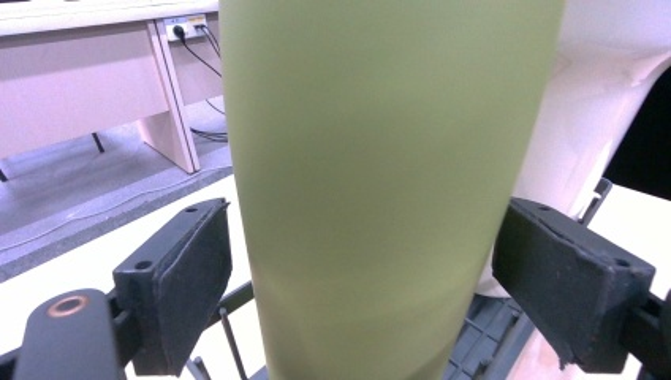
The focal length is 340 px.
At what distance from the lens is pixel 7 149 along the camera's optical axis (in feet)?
3.842

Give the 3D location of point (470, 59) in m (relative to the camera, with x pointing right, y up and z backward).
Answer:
(0.018, 0.018, -0.046)

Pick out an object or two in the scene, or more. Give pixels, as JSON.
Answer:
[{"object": "green bottle", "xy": [379, 182]}]

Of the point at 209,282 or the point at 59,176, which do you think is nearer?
the point at 209,282

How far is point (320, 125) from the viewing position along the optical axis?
6.0 centimetres

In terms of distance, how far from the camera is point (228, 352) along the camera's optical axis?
232 millimetres

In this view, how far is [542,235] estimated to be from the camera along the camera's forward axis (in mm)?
78

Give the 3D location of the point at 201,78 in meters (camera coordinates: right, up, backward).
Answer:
(-0.598, 0.500, -1.528)

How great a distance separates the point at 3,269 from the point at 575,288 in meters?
1.656

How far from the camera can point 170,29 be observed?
1.363 meters

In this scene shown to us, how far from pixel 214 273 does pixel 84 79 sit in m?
1.504

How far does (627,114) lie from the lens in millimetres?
140

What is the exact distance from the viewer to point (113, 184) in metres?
1.609

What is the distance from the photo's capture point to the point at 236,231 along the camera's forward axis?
33.7 centimetres

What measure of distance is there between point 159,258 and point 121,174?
190.8 cm

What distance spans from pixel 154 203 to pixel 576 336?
5.412 ft

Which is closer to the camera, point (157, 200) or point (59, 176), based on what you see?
point (157, 200)

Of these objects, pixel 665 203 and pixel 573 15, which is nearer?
pixel 573 15
